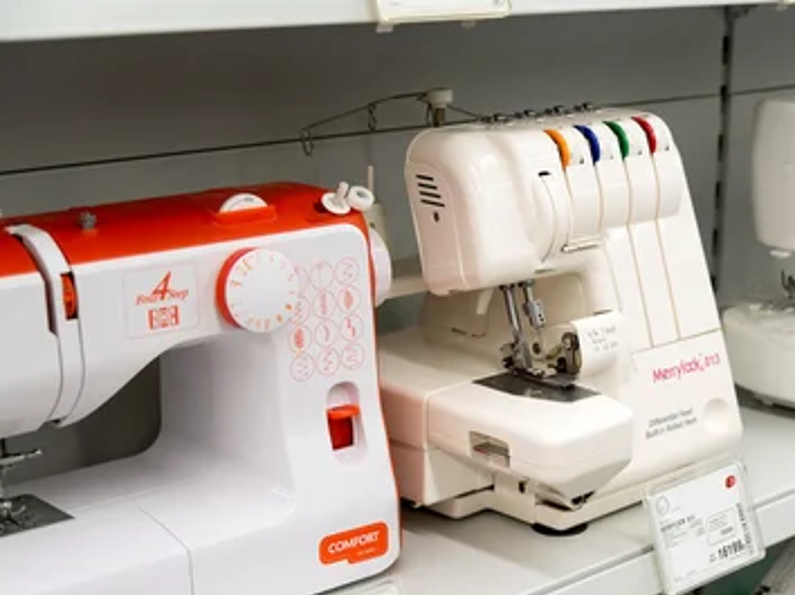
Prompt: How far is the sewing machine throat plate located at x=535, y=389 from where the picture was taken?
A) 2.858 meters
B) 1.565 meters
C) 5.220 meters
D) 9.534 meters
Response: B)

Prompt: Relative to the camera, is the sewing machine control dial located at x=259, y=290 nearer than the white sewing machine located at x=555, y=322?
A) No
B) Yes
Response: B)

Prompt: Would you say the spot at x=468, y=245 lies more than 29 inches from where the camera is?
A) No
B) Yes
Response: B)

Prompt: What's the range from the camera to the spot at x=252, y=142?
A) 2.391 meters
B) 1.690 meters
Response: B)

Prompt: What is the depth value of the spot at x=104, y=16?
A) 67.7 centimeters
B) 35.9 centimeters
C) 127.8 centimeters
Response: C)

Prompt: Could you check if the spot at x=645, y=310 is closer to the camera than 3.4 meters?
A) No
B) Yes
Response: B)

